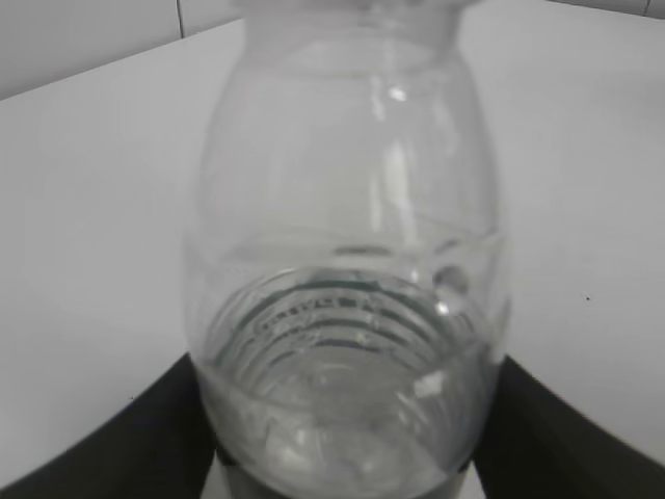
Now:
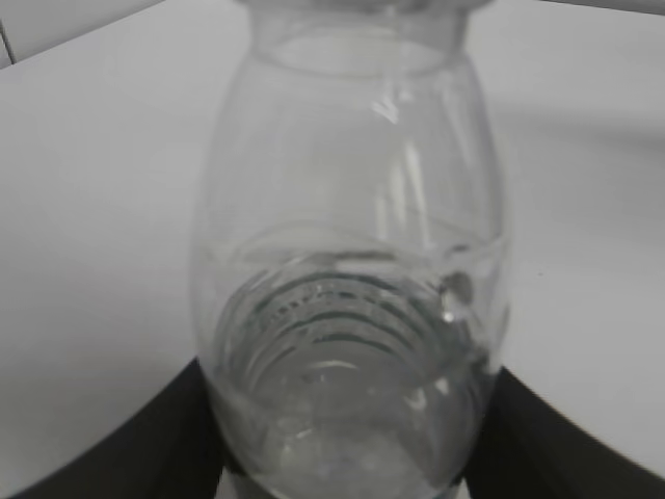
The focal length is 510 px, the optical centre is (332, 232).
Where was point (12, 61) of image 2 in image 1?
[181, 37]
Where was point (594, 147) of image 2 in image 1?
out of view
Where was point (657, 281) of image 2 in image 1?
out of view
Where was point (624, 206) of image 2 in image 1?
out of view
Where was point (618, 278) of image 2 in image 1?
out of view
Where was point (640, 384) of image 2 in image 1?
out of view
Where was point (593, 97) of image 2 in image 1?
out of view
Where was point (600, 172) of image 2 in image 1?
out of view
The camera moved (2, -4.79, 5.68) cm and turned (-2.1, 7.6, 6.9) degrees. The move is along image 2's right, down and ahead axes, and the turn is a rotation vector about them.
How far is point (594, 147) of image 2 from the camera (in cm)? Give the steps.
Same point in image 1: out of view, so can't triangulate
Depth by eye ≈ 32.9 cm
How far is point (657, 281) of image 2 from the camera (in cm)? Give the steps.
Same point in image 1: out of view, so can't triangulate
Depth by eye ≈ 23.5 cm
